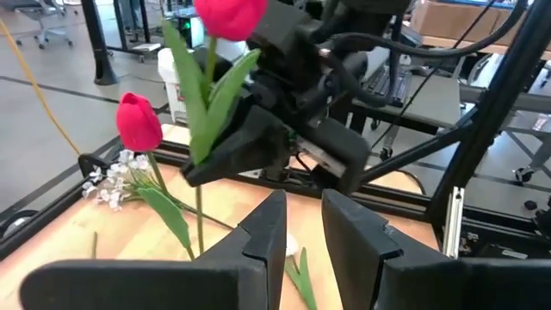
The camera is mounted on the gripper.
what is distance of the broad green leaf at pixel <157, 201> to the camera
Roughly is fine.
10 inches

Compute the x-y correction (tool frame, no approach) needed to point the gripper at the red flower at pixel <139, 124>. Roughly is fine.
left: 5 inches / up: 0 inches

In order to align with the broad green leaf at pixel <157, 201>, should the arm translate left or right?
left

Looking at this photo, what's the depth of the red flower at pixel <139, 124>? Roughly is fine.
8 inches

